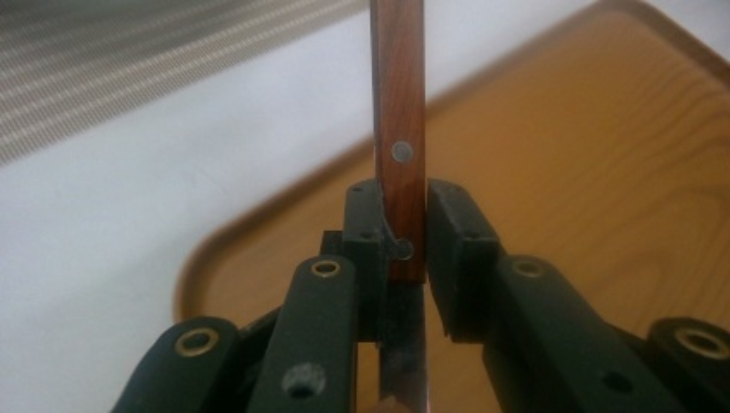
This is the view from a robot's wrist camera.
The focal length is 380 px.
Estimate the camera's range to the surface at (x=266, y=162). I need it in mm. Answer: 194
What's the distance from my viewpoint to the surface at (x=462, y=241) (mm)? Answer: 77
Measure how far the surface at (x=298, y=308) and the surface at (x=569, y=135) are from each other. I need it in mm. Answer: 231
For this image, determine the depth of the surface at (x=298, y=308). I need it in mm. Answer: 62
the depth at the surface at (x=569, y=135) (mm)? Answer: 235
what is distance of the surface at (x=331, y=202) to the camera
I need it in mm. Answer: 187
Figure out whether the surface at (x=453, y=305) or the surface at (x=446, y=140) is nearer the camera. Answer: surface at (x=453, y=305)
